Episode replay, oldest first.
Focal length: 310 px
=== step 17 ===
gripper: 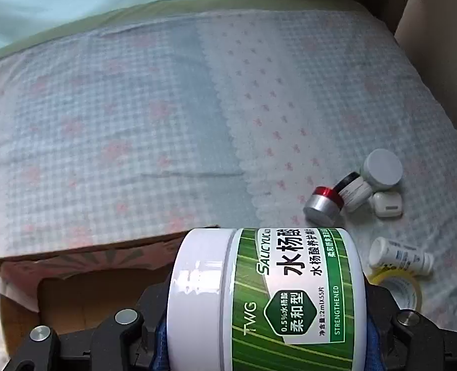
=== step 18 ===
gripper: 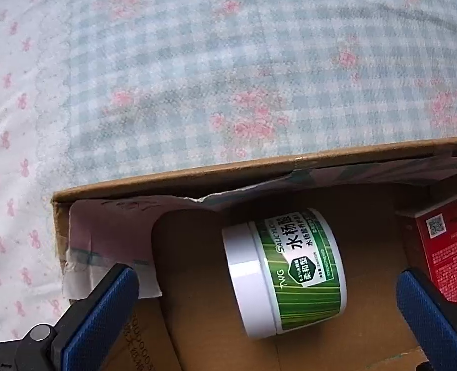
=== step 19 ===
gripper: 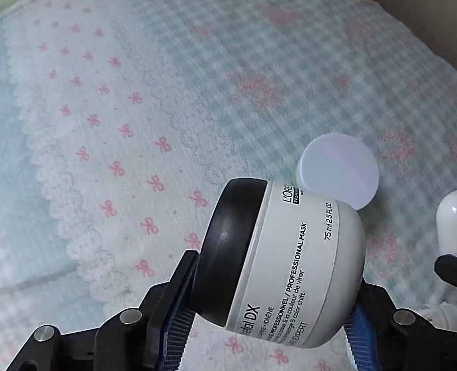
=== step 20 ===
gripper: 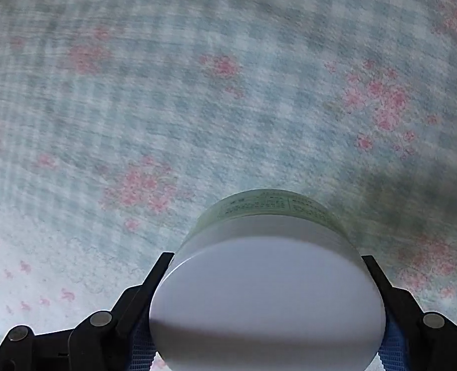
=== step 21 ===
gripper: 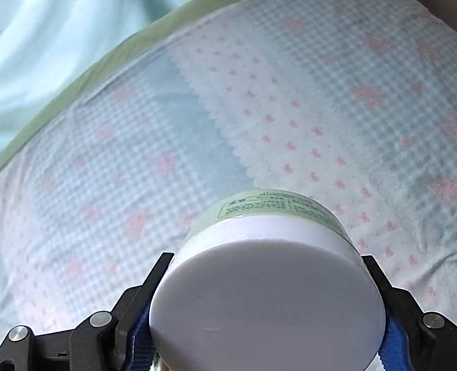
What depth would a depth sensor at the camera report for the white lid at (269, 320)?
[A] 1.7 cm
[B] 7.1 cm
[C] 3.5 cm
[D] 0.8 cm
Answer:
B
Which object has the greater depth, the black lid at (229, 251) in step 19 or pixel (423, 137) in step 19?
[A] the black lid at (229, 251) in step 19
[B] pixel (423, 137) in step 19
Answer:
B
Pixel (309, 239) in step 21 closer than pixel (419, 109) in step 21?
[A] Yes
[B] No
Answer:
A
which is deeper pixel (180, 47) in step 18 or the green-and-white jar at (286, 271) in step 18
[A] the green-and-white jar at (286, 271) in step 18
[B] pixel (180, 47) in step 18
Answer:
B
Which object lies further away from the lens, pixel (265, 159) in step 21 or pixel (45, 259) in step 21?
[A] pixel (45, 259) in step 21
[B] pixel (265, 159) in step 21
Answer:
A
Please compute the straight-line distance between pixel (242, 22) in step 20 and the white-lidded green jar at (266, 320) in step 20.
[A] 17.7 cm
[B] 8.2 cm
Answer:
A
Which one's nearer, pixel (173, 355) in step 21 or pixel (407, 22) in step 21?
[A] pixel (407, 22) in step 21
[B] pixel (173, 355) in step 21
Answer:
B
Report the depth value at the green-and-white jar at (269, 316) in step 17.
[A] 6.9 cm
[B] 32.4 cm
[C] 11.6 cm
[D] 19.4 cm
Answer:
A
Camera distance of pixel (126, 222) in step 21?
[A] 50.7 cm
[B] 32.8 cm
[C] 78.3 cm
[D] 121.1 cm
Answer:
A
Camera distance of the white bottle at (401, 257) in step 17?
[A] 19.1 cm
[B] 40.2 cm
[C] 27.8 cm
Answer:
B
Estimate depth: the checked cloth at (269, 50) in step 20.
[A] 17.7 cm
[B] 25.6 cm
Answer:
A
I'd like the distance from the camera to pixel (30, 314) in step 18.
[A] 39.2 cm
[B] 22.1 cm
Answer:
B
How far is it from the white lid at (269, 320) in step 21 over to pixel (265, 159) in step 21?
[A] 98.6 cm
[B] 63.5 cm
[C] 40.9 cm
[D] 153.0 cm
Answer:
C
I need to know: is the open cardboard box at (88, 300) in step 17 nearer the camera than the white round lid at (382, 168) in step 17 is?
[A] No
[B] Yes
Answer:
B
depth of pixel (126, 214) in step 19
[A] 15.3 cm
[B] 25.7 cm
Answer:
B
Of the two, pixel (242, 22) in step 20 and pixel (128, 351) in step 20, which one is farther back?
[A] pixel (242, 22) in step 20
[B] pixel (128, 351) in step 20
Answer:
A
